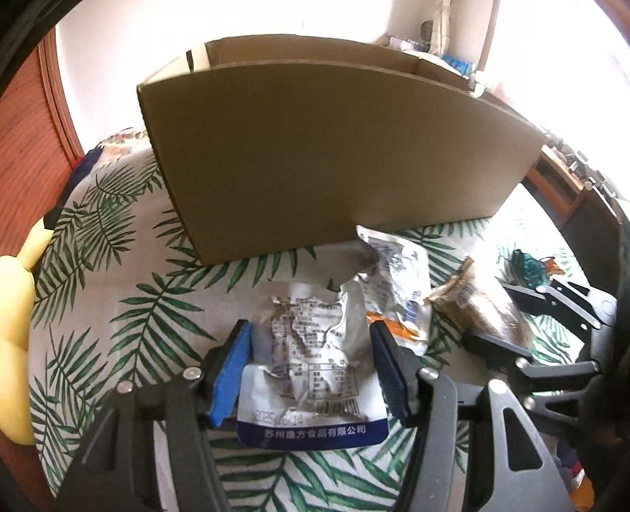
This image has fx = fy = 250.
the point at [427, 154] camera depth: 12.5 centimetres
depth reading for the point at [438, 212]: 18.7 centimetres
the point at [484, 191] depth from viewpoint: 18.0 centimetres
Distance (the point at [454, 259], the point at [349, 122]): 14.9 centimetres
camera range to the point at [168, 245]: 16.3 centimetres
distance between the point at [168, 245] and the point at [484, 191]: 27.3 centimetres
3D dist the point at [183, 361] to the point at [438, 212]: 21.7 centimetres
